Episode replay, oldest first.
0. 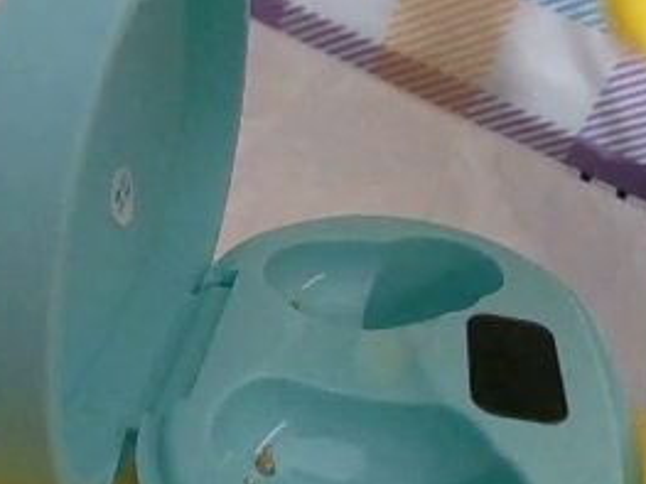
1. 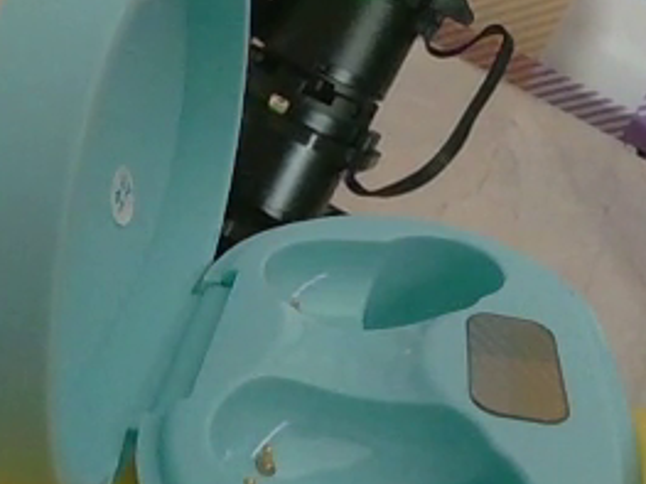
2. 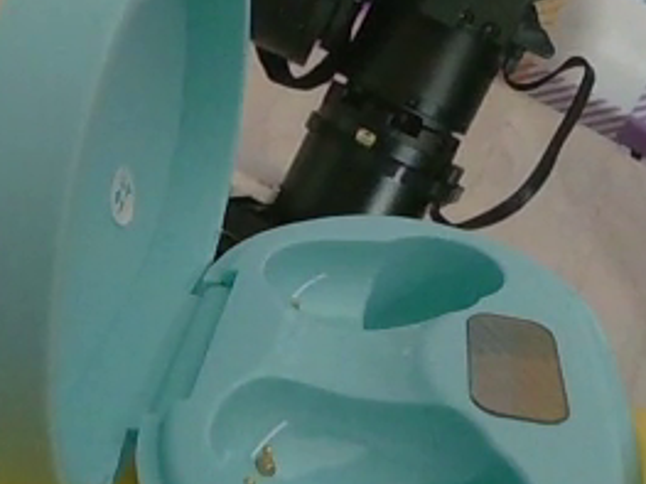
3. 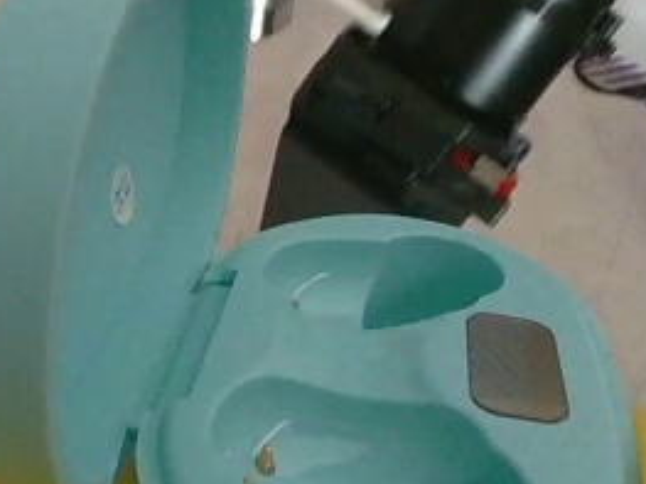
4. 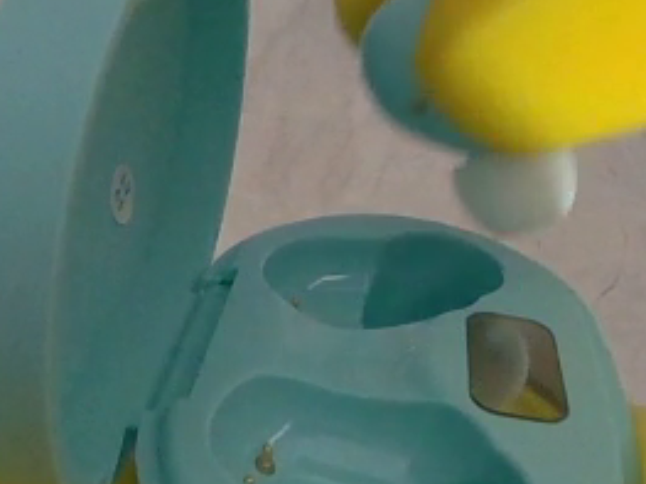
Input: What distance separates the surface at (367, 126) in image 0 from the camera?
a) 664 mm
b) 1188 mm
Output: a
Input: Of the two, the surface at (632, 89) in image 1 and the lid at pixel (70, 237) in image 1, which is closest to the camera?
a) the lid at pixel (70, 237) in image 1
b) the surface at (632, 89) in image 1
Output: a
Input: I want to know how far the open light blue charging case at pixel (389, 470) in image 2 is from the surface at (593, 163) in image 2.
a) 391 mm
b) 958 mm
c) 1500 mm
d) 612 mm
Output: d
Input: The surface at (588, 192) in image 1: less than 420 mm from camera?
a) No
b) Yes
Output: a
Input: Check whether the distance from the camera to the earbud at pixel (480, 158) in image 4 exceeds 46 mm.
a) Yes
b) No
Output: a
